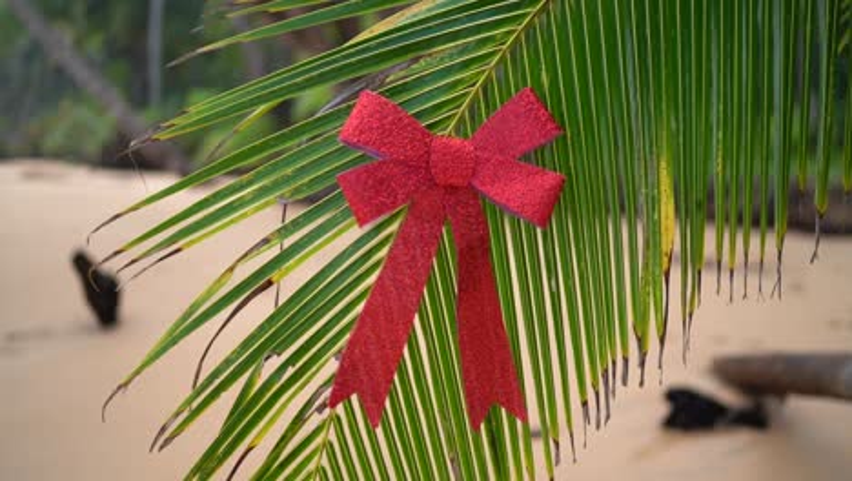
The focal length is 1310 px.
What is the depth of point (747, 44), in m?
0.979
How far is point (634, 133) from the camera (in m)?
0.983
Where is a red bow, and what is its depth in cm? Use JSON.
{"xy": [417, 239], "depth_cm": 91.4}
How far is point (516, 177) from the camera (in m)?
0.912
